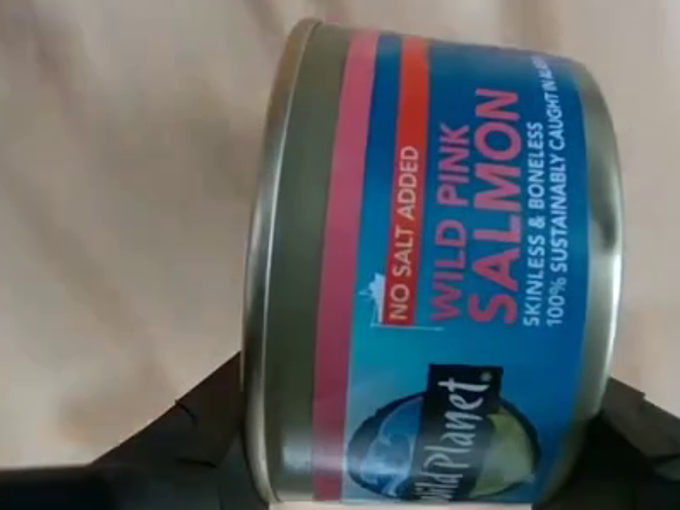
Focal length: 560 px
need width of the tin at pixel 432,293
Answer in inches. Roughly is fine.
approximately 2 in
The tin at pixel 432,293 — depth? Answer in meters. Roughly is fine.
approximately 0.07 m
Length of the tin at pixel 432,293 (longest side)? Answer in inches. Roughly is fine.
approximately 3 in
